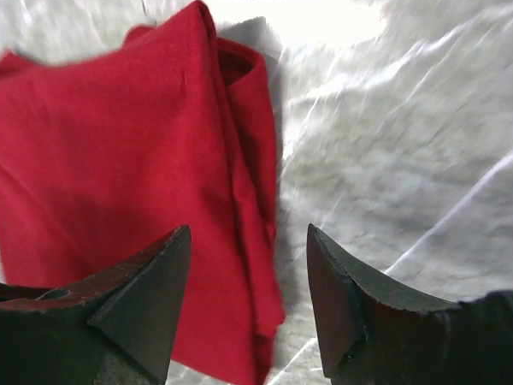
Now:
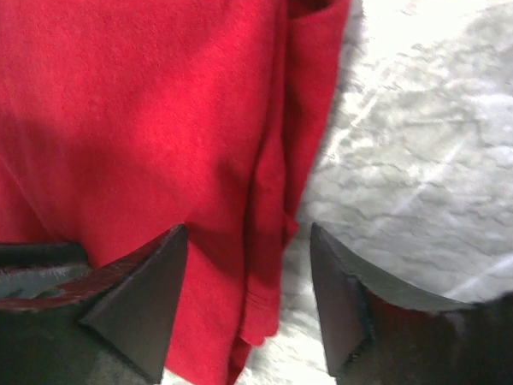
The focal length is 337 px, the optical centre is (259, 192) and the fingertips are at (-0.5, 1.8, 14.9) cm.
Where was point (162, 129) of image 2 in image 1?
[162, 177]
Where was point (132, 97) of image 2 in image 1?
[140, 160]
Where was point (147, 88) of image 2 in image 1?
[148, 151]
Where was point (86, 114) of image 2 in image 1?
[112, 178]
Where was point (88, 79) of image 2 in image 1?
[109, 155]
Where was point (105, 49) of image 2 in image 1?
[117, 131]
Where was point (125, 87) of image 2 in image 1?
[134, 154]
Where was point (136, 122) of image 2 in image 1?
[146, 176]
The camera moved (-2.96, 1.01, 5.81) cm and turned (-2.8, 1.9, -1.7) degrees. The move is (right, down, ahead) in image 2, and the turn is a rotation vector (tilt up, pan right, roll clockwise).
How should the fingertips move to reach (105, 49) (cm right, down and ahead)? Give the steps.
In image 1: (117, 131)
Lens distortion: small
Corrected for the turn = (117, 131) rotated by (2.8, -1.9, 1.7) degrees = (104, 108)
Disparity in y = 108 − 49 = 59 px
Pixels from centre = 108 − 192 = -84 px
Depth = (focal length × move down − pixels from centre × move ahead) ÷ disparity = (337 × 1.01 − (-84) × 5.81) ÷ 59 = (340.37 − (-488.04)) ÷ 59 = 828.41 ÷ 59 = 14.0 cm
Right of the camera = (x − centre x) × depth ÷ focal length = (105 − 259) × 14.0 ÷ 337 = -6.4 cm
Down from the camera = (y − centre y) × depth ÷ focal length = (49 − 192) × 14.0 ÷ 337 = -5.9 cm
Offset = (right, down, depth) − fingertips = (-6.4, -5.9, 14.0) − (-0.5, 1.8, 14.9) = (-5.9, -7.7, -0.9) cm
Between the fingers? no
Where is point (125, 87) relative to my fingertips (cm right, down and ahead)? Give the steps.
In image 1: (134, 154)
Lens distortion: small
Corrected for the turn = (134, 154) rotated by (2.8, -1.9, 1.7) degrees = (122, 133)
Disparity in y = 133 − 87 = 46 px
Pixels from centre = 133 − 192 = -59 px
Depth = (focal length × move down − pixels from centre × move ahead) ÷ disparity = (337 × 1.01 − (-59) × 5.81) ÷ 46 = (340.37 − (-342.79)) ÷ 46 = 683.16 ÷ 46 = 14.9 cm
Right of the camera = (x − centre x) × depth ÷ focal length = (125 − 259) × 14.9 ÷ 337 = -5.9 cm
Down from the camera = (y − centre y) × depth ÷ focal length = (87 − 192) × 14.9 ÷ 337 = -4.6 cm
Offset = (right, down, depth) − fingertips = (-5.9, -4.6, 14.9) − (-0.5, 1.8, 14.9) = (-5.4, -6.4, 0.0) cm
Between the fingers? no
